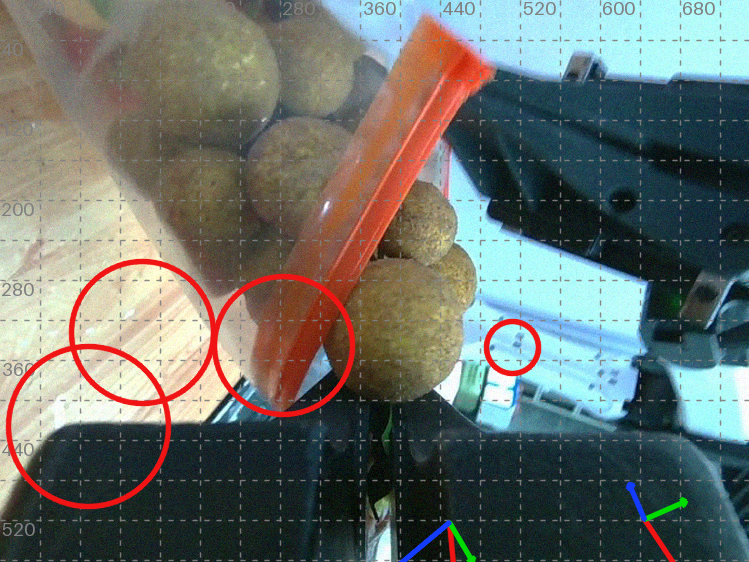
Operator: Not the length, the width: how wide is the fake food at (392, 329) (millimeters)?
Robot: I'd estimate 24 millimetres.
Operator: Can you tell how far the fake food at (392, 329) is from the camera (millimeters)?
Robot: That's 83 millimetres.
